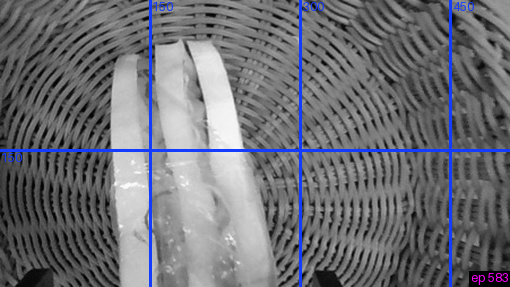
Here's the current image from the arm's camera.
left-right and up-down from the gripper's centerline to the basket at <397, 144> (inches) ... 4.0 to the right and 1.5 up
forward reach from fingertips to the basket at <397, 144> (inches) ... 2.4
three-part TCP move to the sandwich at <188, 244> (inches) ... 0.1 to the right, 0.8 up and 0.7 back
